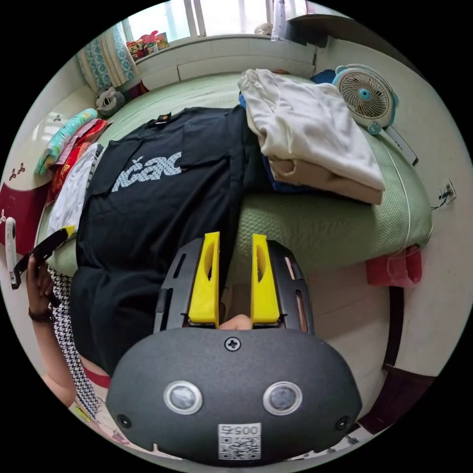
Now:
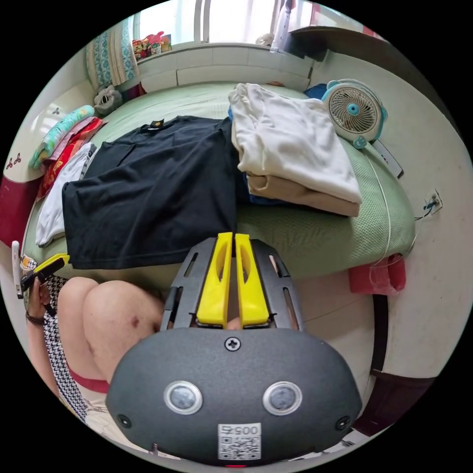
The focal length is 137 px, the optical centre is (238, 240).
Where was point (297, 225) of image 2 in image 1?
[322, 214]
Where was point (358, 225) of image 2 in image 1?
[380, 213]
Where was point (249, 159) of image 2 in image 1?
[273, 142]
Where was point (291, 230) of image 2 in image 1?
[316, 219]
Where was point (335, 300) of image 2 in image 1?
[353, 292]
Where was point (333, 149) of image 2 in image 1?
[352, 134]
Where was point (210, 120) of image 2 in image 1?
[219, 109]
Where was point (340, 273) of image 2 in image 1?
[359, 264]
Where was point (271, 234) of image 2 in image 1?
[295, 223]
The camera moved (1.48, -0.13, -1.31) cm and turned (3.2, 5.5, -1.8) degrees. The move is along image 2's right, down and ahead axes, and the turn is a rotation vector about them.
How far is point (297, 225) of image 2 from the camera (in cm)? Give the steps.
In image 1: (322, 214)
Lens distortion: too large to triangulate
Depth by eye ≈ 22.1 cm
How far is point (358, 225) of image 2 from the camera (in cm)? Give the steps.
In image 1: (380, 213)
Lens distortion: too large to triangulate
Depth by eye ≈ 23.4 cm
